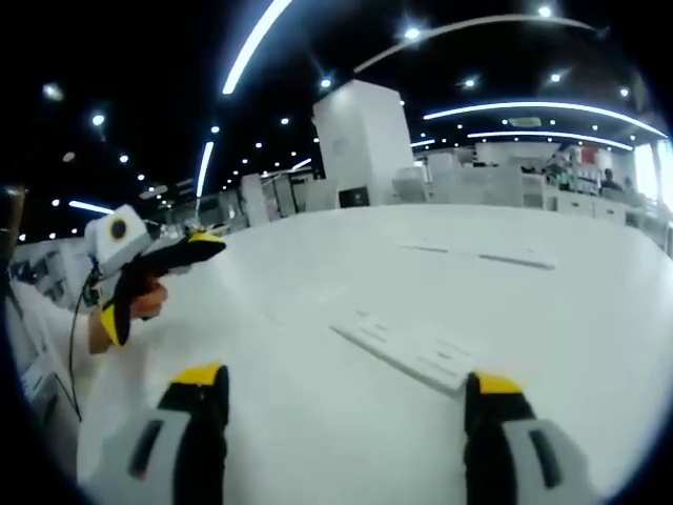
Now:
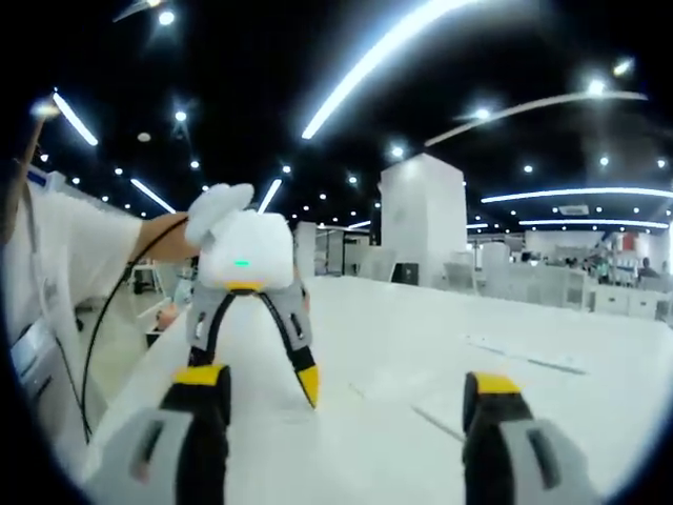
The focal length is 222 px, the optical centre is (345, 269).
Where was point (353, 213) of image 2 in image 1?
[294, 153]
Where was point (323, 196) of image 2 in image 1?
[259, 144]
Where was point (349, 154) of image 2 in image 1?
[276, 95]
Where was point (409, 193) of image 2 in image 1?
[345, 121]
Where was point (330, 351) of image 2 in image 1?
[251, 286]
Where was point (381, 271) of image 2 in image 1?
[328, 202]
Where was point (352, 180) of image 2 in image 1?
[284, 121]
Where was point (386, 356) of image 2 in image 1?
[312, 275]
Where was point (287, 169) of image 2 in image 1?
[216, 129]
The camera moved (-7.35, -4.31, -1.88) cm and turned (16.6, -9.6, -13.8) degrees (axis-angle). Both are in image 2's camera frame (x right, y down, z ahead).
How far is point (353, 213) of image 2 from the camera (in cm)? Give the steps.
Same point in image 1: (294, 153)
Lens distortion: too large to triangulate
Depth by eye ≈ 534.4 cm
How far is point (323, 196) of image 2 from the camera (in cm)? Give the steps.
Same point in image 1: (259, 144)
Lens distortion: too large to triangulate
Depth by eye ≈ 491.9 cm
